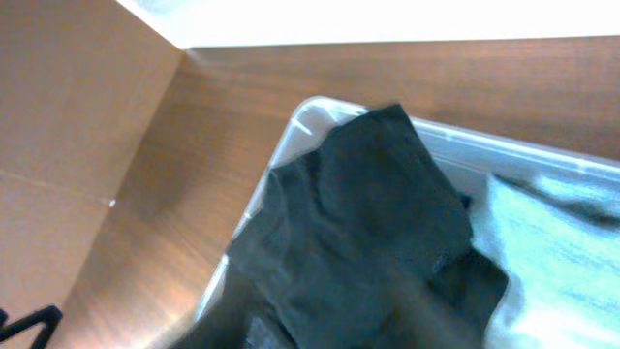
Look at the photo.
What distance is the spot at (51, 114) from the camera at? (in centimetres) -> Roughly 63.4 cm.
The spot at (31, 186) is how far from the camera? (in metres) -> Roughly 0.632 m.
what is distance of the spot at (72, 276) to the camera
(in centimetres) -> Roughly 72.0 cm.
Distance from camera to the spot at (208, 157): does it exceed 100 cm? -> No.
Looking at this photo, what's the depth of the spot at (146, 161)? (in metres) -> Roughly 0.737 m.
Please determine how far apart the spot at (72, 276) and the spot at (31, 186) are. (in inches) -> Roughly 9.1 in.
